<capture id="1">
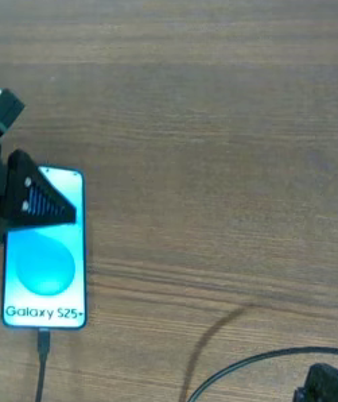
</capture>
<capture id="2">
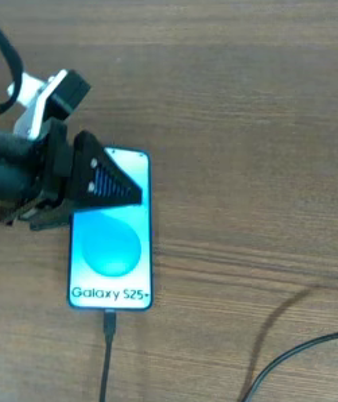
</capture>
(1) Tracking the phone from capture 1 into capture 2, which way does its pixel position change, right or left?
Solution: Right.
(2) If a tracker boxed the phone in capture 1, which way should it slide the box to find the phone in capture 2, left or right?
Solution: Right.
